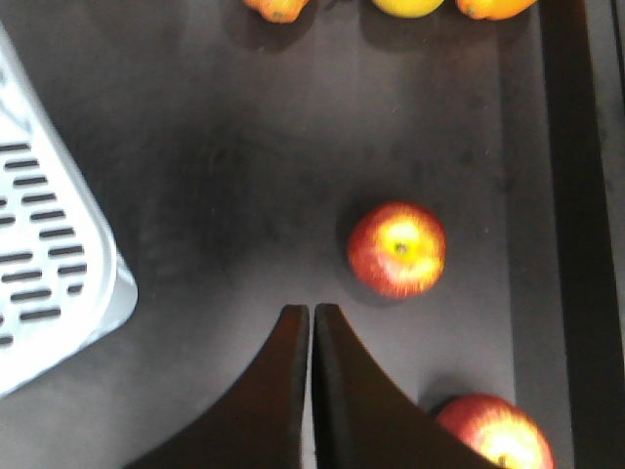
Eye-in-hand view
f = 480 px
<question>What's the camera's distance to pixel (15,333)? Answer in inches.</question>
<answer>10.3 in</answer>
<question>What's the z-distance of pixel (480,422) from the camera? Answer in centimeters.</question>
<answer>33.7 cm</answer>
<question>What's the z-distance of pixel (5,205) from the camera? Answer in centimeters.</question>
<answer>27.3 cm</answer>
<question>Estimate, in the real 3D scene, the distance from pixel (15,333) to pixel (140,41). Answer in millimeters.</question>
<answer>324 mm</answer>
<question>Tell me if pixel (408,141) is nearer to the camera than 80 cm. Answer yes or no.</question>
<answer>Yes</answer>
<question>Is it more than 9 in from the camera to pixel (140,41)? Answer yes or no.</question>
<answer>Yes</answer>
